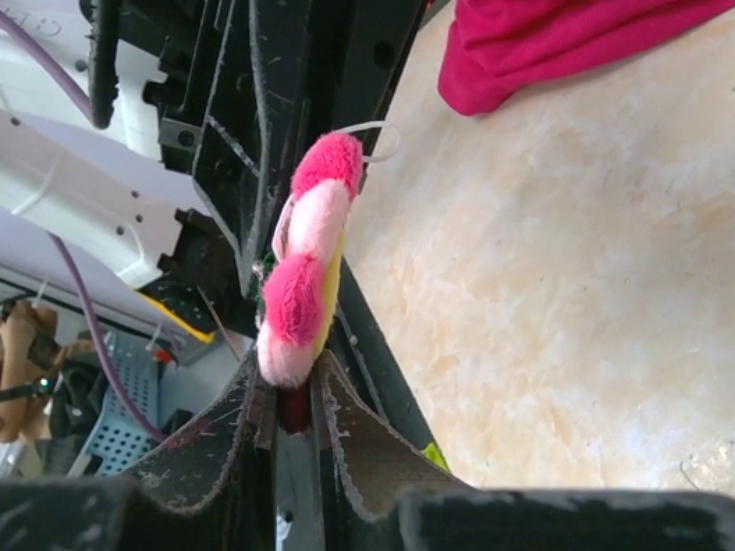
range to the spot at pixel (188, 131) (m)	0.213
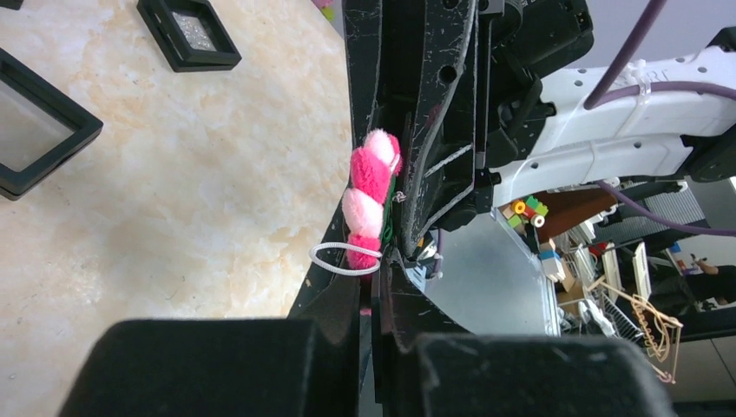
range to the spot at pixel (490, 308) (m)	0.626
